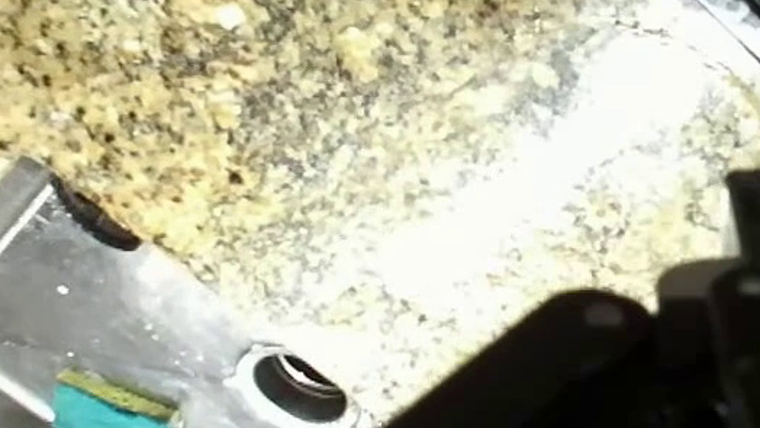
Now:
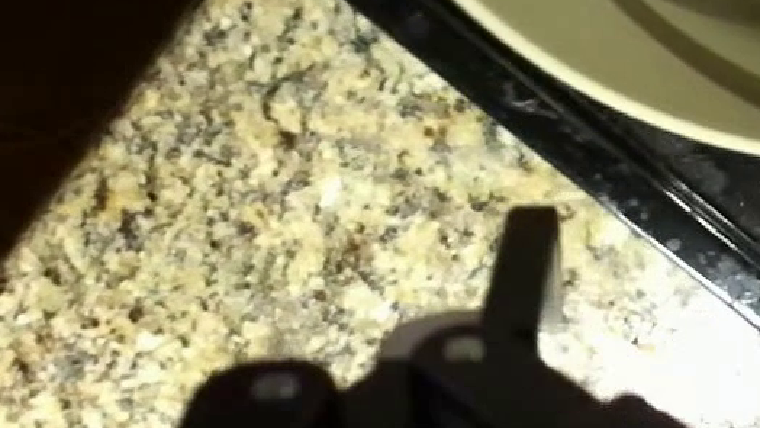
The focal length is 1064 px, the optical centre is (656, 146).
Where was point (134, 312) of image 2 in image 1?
out of view
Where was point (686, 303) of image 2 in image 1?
out of view
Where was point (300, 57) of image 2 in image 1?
out of view
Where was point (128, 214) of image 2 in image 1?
out of view
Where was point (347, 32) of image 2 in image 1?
out of view
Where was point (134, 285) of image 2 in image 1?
out of view
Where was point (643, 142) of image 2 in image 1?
out of view
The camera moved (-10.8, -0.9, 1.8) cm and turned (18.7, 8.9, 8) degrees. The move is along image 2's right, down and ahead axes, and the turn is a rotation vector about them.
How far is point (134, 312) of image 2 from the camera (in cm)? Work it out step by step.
Same point in image 1: out of view, so can't triangulate
Depth by eye: about 42.6 cm
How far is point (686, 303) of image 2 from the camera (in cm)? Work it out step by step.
Same point in image 1: out of view, so can't triangulate
Depth by eye: about 42.5 cm
